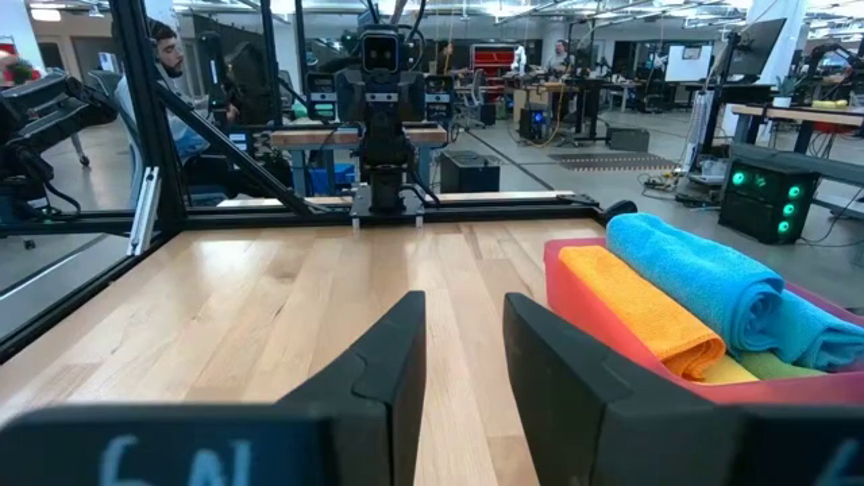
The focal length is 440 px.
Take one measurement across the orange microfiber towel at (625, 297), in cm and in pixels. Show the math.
True size ≈ 17.2 cm
Endpoints: (563, 248), (710, 365)
Size in the image = √((710 − 563)² + (365 − 248)²) = 188 px
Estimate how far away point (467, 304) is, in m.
0.499
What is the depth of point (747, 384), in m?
0.273
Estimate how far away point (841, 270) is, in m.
2.035
